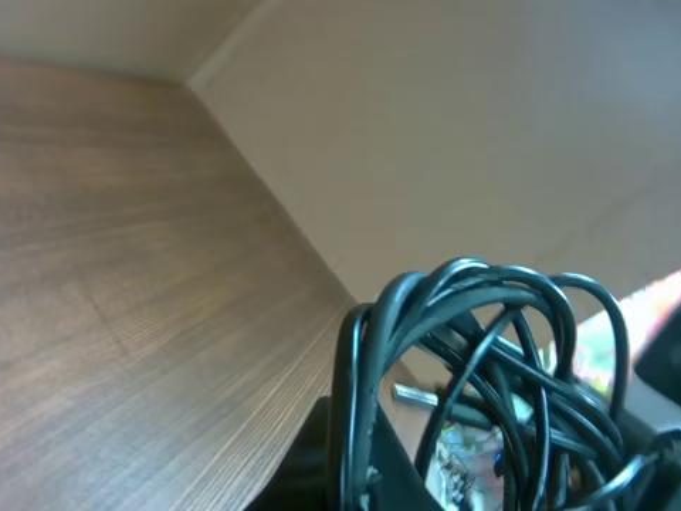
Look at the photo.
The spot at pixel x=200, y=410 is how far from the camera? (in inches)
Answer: 18.4 in.
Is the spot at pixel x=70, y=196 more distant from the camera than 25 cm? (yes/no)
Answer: Yes.
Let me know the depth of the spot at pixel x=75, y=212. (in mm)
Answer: 497 mm.
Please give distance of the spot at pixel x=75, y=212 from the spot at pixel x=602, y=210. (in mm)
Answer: 734 mm.
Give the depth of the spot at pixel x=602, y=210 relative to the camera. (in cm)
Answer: 71.7 cm.
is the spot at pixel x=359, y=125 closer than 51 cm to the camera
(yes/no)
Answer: No.
